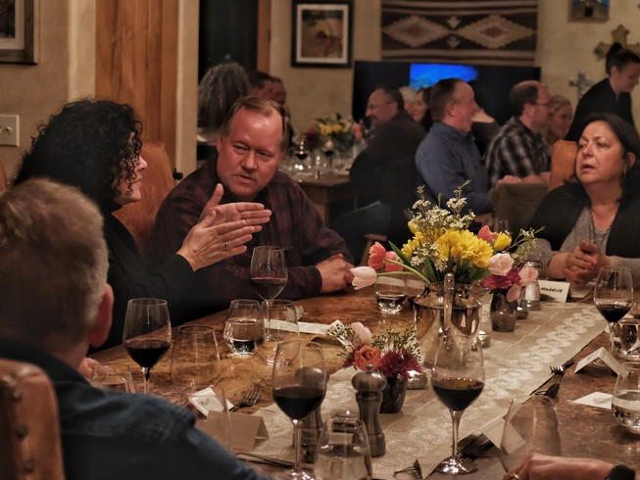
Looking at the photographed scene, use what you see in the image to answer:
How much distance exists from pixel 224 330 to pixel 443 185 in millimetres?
3613

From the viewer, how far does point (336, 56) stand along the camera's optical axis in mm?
9934

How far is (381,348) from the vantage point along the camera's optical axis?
81.0 inches

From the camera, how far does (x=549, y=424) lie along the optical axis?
1.70 meters

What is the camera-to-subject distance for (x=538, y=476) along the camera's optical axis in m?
1.59

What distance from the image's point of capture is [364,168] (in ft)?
20.9

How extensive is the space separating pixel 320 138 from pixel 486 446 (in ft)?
18.9

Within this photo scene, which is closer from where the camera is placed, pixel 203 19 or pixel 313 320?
pixel 313 320

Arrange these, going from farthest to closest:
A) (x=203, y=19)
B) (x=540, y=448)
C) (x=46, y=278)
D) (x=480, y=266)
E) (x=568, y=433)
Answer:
(x=203, y=19) > (x=480, y=266) > (x=568, y=433) > (x=540, y=448) > (x=46, y=278)

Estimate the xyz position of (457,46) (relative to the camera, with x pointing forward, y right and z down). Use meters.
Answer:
(9.67, 1.20, -1.69)

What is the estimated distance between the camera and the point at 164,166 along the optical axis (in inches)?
156

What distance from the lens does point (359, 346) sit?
2120 millimetres

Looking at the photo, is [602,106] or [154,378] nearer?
[154,378]

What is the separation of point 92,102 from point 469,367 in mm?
1698

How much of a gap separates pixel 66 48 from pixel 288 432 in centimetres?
288

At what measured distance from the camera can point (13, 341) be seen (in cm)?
124

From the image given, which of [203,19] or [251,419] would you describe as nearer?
[251,419]

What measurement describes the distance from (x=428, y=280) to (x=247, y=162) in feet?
3.83

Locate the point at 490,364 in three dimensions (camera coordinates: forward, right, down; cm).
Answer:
(252, 39, 28)

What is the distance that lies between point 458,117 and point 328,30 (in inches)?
169

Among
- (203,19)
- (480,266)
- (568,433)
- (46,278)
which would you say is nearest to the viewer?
(46,278)

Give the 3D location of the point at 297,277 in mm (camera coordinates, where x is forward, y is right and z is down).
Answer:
(3191, -64, 108)

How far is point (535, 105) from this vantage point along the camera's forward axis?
709cm
